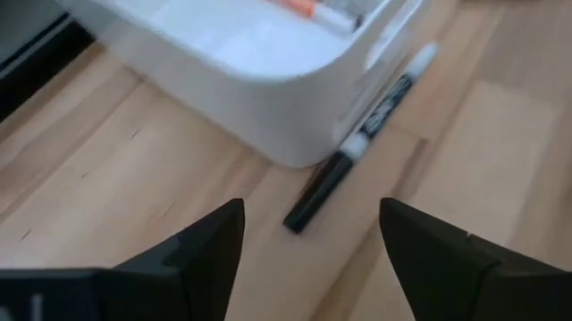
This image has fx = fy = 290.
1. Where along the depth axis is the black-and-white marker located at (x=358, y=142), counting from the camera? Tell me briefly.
The depth is 14.9 centimeters.
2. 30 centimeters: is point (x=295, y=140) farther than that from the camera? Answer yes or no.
no
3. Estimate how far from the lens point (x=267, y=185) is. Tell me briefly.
Around 15.1 centimeters.
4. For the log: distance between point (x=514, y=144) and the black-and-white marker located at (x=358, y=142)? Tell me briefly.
Roughly 7.8 centimeters.
